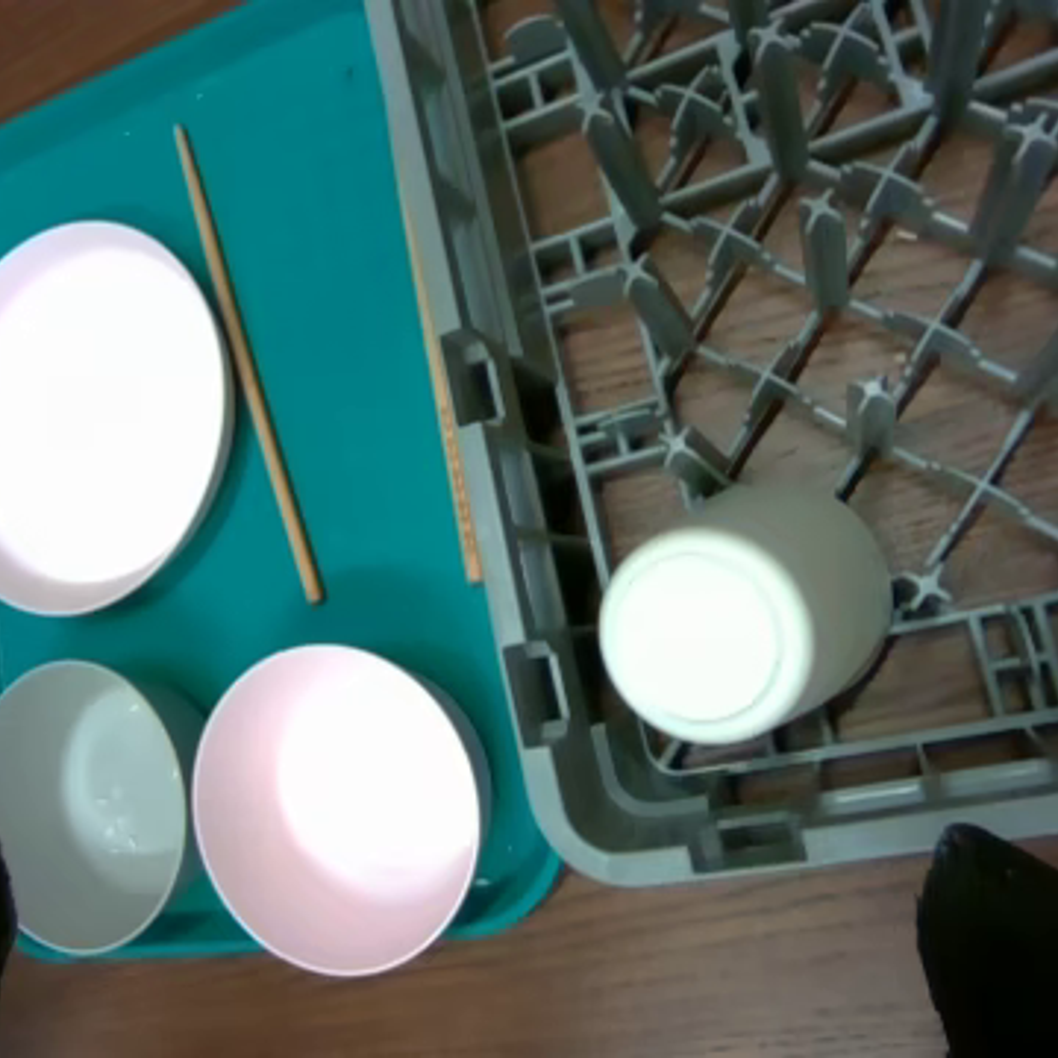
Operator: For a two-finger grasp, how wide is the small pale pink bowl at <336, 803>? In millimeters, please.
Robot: 111 millimeters
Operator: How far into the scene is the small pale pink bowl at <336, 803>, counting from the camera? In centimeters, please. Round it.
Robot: 39 centimeters
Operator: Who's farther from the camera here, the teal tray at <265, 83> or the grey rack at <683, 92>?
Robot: the teal tray
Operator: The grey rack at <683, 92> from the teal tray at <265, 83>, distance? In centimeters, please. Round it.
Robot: 20 centimeters
